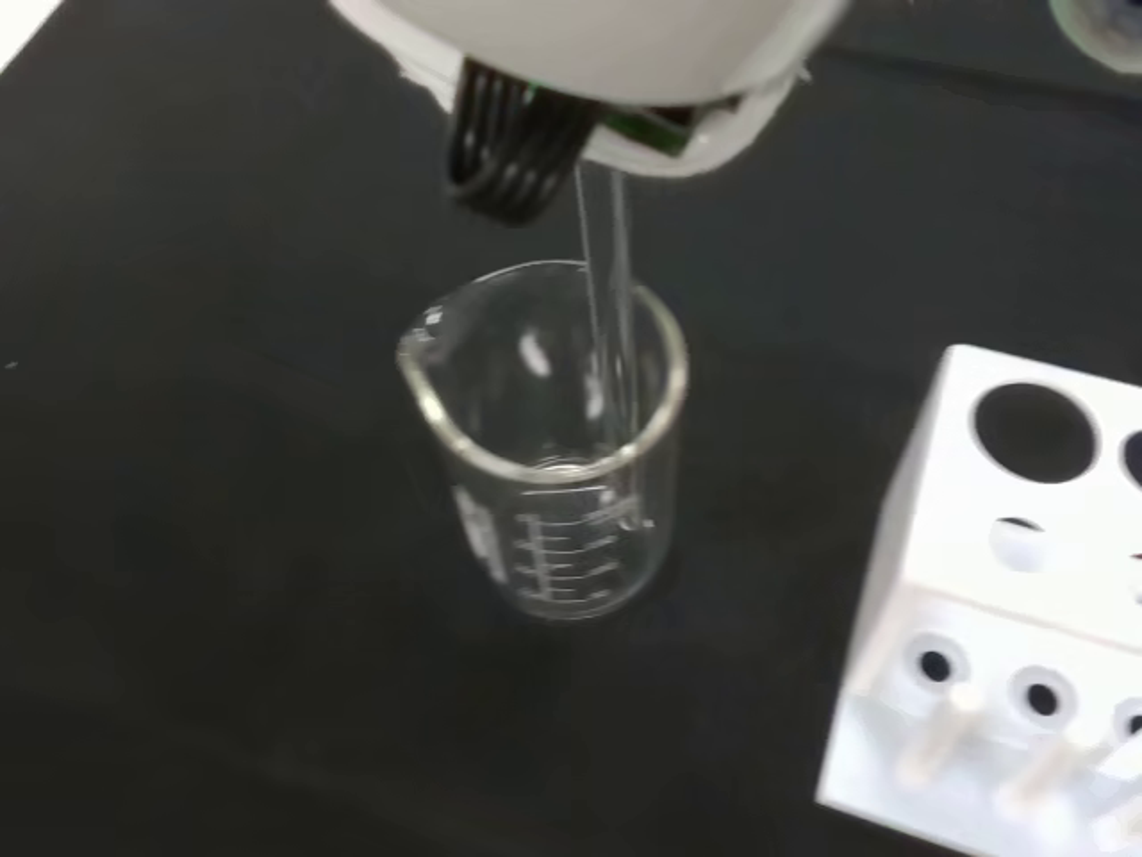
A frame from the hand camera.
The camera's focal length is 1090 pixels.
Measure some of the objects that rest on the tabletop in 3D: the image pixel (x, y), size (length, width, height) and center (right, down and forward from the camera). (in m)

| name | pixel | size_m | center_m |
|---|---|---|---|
| clear glass beaker | [568, 520] | [0.066, 0.065, 0.098] | [-0.003, 0.009, 0.315] |

